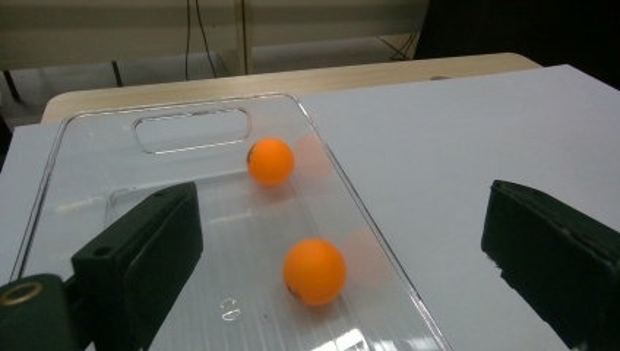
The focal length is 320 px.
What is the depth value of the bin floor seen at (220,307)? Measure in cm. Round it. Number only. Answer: 20
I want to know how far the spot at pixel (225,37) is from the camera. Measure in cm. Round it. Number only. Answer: 139
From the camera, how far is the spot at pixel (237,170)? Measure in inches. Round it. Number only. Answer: 12
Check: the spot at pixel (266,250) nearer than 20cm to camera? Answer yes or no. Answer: no
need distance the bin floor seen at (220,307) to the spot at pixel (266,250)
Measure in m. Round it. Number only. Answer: 0.05
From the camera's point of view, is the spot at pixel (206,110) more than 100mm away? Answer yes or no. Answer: yes
